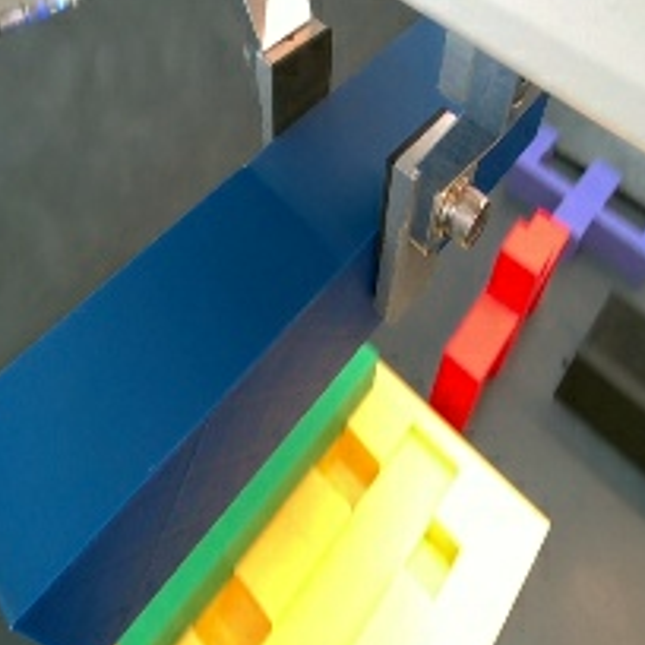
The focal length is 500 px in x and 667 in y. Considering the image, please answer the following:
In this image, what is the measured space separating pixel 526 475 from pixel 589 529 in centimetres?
5.1

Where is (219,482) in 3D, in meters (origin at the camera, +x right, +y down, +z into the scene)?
(-0.027, 0.031, 0.129)

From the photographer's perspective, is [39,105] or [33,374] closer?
[33,374]

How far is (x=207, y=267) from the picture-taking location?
127 millimetres

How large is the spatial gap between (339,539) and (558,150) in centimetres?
44.8

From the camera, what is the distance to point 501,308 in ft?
1.252

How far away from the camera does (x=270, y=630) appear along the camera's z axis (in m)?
0.296

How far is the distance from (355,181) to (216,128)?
34.3cm

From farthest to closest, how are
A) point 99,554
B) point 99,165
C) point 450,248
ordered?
point 450,248
point 99,165
point 99,554

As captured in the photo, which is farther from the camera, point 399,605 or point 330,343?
point 399,605

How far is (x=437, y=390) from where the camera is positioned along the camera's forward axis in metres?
0.383

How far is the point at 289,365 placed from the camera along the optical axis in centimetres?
12.9

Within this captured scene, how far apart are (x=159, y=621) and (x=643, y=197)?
557mm

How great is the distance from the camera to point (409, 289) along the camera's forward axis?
0.482 ft

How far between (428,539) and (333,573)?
6.8 centimetres

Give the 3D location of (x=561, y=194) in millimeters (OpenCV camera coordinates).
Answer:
(242, -97, 504)

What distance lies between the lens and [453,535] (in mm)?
307

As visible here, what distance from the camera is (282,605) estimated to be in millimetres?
282

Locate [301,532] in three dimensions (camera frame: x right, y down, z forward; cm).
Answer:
(-1.3, 9.7, 30.3)

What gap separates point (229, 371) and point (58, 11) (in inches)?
14.77

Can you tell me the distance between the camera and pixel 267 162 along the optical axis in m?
0.146

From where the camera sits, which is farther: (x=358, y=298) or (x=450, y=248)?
(x=450, y=248)

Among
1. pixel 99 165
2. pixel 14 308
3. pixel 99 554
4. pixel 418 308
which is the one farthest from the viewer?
pixel 418 308
